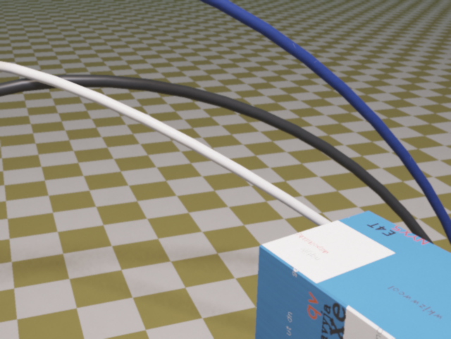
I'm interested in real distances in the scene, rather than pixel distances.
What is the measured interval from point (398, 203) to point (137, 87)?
209mm

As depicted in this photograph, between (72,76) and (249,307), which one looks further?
(249,307)

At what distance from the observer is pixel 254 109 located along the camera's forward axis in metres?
0.413

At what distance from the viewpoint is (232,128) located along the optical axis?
1010 millimetres

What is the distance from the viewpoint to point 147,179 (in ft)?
2.648

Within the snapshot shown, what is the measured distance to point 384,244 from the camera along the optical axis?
0.830 feet

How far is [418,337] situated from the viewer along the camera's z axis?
0.196 meters

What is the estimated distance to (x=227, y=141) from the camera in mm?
951

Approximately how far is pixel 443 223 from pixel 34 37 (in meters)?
1.559

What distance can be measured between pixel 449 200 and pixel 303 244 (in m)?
0.566

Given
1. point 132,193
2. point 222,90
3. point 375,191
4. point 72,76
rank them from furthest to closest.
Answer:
point 222,90 → point 132,193 → point 375,191 → point 72,76

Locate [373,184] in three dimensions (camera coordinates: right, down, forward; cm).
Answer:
(10.8, 1.1, 44.4)

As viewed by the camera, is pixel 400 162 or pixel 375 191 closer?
pixel 375 191

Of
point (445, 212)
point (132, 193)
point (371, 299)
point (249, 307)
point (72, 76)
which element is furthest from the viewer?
point (132, 193)

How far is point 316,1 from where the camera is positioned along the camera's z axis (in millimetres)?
2676

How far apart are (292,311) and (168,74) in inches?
45.65

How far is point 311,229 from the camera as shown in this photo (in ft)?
0.866

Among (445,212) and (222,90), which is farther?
(222,90)

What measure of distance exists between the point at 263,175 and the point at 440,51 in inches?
41.60

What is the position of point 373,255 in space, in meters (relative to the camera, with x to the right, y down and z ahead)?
(0.060, 0.034, 0.245)

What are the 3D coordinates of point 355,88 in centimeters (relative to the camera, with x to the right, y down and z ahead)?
(27.2, -16.9, 127.3)

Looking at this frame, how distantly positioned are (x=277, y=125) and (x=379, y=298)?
218 mm

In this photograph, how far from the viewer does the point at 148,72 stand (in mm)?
1373
